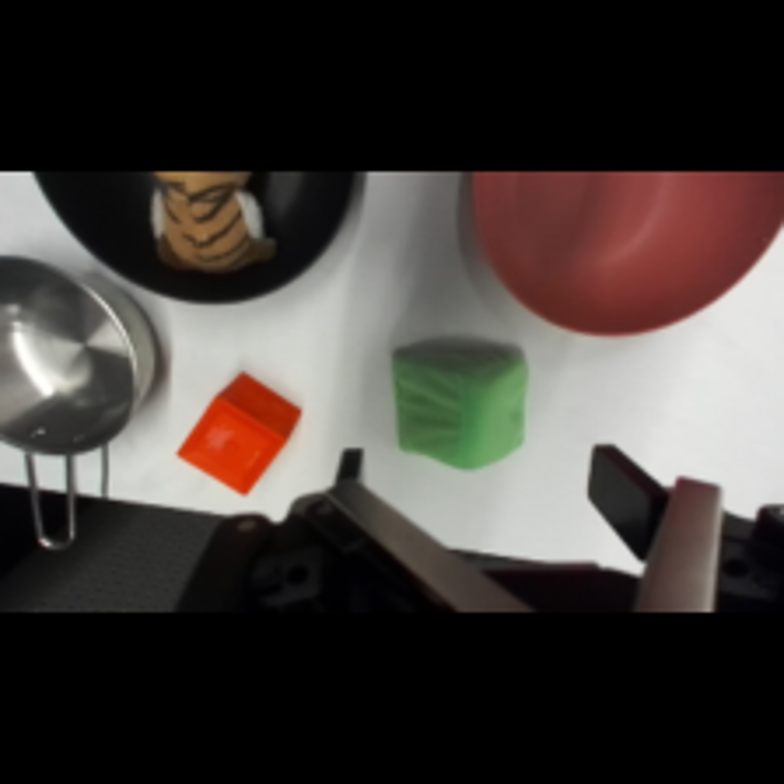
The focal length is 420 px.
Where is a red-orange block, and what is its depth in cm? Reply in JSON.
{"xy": [239, 432], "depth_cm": 28.9}
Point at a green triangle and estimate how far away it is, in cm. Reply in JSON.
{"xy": [460, 400], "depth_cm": 28.7}
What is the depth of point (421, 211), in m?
0.28
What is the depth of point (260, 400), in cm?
31.0
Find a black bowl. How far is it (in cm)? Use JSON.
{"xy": [110, 229], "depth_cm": 24.9}
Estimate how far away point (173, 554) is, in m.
1.09
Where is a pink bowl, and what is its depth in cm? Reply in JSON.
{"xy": [621, 246], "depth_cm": 28.6}
